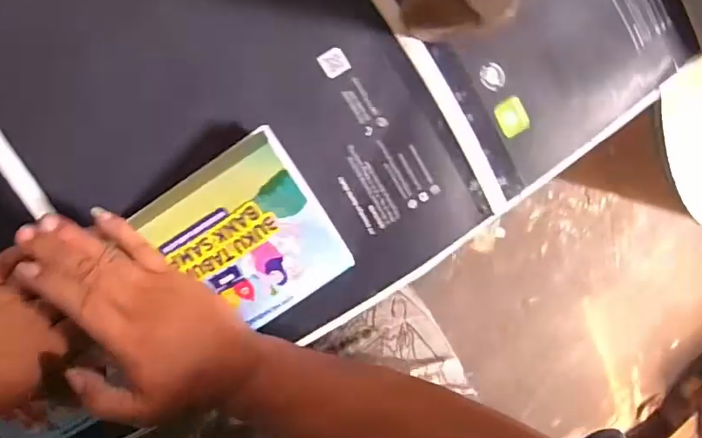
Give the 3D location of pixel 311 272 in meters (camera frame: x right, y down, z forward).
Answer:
(-0.026, 0.035, 0.356)

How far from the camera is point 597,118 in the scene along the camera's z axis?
1.324 feet

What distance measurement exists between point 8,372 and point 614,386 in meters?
1.671

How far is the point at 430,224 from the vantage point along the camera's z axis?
390 millimetres

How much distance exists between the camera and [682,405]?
5.089 ft

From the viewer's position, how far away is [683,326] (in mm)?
1477

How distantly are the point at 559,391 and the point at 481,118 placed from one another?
1.299 metres

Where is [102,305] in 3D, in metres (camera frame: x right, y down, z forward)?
(-0.136, 0.049, 0.273)

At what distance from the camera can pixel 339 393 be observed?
328 millimetres

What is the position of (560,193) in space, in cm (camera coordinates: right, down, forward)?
(53.3, -6.6, 128.0)

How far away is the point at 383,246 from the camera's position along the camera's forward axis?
389 mm

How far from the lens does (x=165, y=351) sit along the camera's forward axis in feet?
0.956

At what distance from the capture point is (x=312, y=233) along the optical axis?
34.7 centimetres

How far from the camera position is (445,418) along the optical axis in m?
0.310
